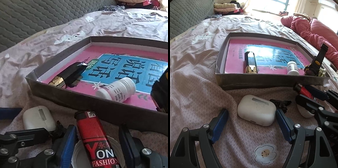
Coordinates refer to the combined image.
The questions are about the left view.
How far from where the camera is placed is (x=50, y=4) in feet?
2.691

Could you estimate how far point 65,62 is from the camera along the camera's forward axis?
0.921ft

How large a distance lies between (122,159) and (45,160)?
2.82 inches

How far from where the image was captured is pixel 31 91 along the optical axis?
214 millimetres

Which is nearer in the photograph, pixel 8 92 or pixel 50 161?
pixel 50 161

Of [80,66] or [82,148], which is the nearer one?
[82,148]

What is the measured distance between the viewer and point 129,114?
0.367 ft

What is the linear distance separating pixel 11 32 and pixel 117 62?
72.1 cm

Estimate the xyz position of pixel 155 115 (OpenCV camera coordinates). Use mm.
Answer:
(62, 27, 94)

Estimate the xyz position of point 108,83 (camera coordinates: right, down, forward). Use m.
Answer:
(0.037, -0.001, 0.191)

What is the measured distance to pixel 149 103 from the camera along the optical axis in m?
0.141

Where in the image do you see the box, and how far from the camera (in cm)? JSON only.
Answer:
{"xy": [140, 122], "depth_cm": 10.9}

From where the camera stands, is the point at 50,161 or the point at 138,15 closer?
the point at 50,161

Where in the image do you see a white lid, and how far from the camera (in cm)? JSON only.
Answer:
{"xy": [79, 165], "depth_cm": 9.2}

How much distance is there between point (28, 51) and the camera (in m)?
0.430

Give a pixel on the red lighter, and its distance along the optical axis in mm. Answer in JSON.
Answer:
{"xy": [99, 146], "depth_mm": 94}

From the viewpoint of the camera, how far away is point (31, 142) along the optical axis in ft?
0.377

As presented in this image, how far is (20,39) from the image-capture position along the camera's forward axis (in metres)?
0.702

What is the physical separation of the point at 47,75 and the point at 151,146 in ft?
0.702

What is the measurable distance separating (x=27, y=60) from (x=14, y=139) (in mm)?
326
